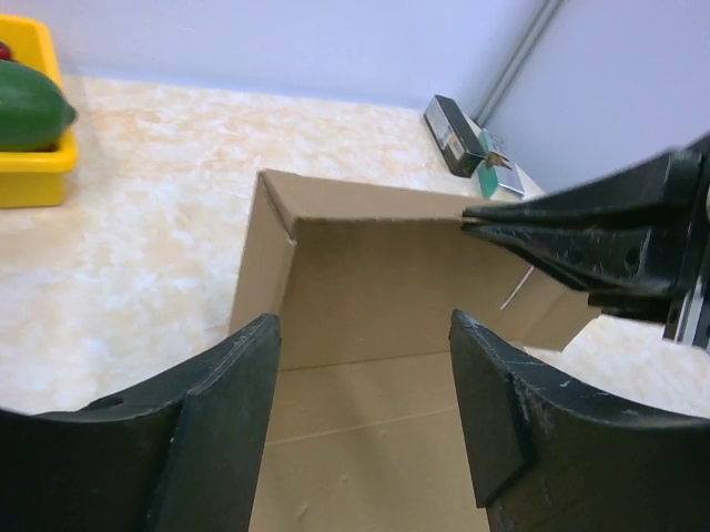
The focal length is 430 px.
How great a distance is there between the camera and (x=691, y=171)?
15.6 cm

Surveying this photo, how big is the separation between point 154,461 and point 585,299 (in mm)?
445

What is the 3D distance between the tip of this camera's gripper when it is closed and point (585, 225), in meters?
0.120

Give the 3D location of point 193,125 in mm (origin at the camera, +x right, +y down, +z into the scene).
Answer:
(-211, -179, 545)

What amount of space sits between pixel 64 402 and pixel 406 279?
246 mm

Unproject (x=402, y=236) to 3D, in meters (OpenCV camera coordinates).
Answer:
(0.025, -0.018, 0.266)

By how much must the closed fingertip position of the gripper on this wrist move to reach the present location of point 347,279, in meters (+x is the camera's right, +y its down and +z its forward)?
(-0.009, -0.010, 0.139)

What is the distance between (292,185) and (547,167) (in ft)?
2.489

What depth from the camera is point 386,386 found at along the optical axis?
0.388m

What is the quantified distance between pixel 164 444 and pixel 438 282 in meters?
0.276

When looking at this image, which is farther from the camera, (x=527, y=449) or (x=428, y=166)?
(x=428, y=166)

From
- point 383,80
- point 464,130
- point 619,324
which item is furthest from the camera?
point 383,80

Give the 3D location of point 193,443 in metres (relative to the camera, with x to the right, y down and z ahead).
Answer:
(-0.029, 0.031, 0.075)

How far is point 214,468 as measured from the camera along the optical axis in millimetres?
85

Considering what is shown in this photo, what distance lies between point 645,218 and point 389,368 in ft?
0.888

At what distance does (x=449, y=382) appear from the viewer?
0.416 m

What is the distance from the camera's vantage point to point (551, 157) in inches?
33.27

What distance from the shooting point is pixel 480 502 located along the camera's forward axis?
0.107 meters

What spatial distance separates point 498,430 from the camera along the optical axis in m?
0.093

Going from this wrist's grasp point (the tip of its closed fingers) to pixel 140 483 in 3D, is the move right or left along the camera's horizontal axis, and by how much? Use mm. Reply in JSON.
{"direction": "left", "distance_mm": 32}

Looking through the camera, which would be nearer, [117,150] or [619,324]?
[117,150]

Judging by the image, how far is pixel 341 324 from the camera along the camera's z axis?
0.331m

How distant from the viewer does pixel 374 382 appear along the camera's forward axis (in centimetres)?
38.5

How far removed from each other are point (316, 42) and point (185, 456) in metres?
0.704

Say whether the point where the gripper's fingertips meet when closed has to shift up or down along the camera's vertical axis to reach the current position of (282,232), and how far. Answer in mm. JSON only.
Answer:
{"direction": "up", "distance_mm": 36}

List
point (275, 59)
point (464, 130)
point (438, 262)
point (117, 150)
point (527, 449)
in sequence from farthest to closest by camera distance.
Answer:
point (464, 130)
point (275, 59)
point (117, 150)
point (438, 262)
point (527, 449)

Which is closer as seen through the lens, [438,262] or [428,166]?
[438,262]
